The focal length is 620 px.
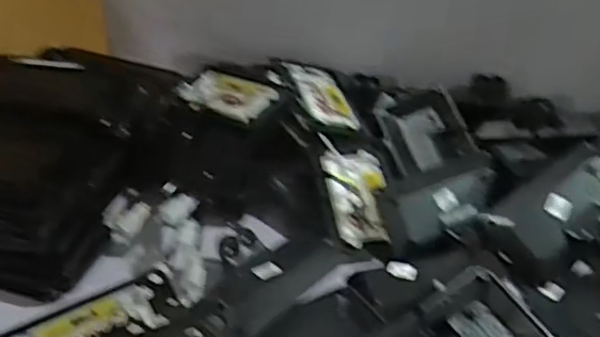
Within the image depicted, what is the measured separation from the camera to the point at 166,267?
1.870ft

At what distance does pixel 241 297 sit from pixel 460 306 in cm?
19.3

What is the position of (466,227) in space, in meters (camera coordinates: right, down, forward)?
(0.169, 0.060, 0.627)

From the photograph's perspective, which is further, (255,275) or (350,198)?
(350,198)

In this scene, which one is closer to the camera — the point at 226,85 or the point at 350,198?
the point at 350,198

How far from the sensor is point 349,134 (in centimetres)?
73.5

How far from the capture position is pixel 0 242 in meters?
0.60

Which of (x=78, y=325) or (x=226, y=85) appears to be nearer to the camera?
(x=78, y=325)

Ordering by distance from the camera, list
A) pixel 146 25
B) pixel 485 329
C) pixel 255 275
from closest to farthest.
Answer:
pixel 485 329 → pixel 255 275 → pixel 146 25

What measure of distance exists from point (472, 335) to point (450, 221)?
158 millimetres

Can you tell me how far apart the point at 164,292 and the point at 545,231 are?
366 millimetres

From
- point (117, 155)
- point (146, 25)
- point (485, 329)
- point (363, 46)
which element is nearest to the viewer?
point (485, 329)

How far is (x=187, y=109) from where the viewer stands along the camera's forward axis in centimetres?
71.9

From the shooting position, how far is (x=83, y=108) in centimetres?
64.4

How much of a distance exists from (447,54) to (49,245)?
71.6 centimetres

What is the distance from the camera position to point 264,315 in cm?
55.9

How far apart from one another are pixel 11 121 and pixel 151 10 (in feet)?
1.23

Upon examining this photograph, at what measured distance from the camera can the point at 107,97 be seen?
651 mm

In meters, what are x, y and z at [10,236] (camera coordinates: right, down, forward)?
(-0.285, 0.067, 0.606)

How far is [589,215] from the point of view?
595 mm

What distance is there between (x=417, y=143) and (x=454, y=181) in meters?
0.10

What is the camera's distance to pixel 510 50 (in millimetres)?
965

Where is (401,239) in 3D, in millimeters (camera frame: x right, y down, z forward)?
(103, 72, 625)
